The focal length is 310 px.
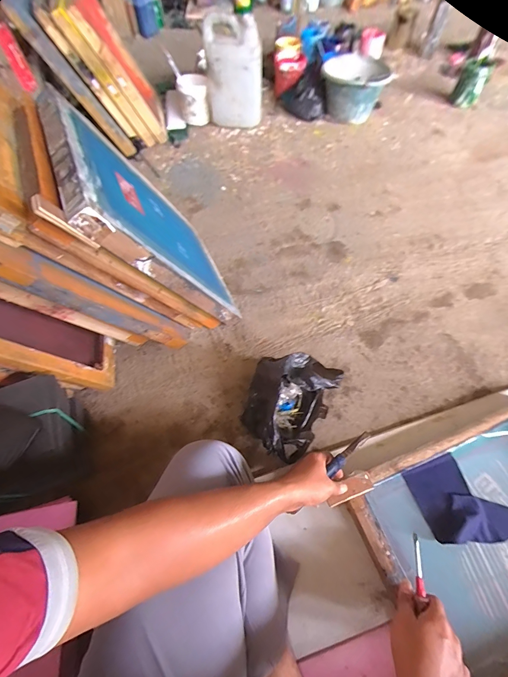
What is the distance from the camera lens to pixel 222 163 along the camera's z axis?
1.095m

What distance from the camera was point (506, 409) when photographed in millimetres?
637

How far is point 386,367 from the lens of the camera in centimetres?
74.1

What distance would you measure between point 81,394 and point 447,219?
113.4 cm

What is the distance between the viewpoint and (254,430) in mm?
661

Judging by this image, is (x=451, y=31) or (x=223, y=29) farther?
(x=451, y=31)

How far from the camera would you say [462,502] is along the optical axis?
575 mm

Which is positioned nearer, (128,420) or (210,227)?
(128,420)

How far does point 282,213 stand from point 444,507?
2.810 ft

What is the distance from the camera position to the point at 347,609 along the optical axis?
0.519 meters

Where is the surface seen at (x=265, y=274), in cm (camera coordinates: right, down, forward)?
(3.2, -18.0, 87.9)

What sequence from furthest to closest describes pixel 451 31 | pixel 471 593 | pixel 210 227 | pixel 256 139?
1. pixel 451 31
2. pixel 256 139
3. pixel 210 227
4. pixel 471 593

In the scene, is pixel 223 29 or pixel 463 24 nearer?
pixel 223 29

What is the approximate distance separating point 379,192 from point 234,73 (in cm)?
62.2

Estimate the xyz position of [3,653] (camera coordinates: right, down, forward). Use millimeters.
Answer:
(-185, 232, 231)

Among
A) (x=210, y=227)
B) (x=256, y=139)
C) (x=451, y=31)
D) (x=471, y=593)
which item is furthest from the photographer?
(x=451, y=31)

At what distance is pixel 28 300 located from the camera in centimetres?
53.9

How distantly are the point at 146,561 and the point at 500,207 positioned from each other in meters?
1.279

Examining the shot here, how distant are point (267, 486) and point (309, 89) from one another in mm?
1336

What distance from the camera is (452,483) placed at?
1.958ft

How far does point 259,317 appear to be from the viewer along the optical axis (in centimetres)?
82.1

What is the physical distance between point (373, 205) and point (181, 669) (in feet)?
3.689

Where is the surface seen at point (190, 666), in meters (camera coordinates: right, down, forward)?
(-0.076, 0.391, 0.372)
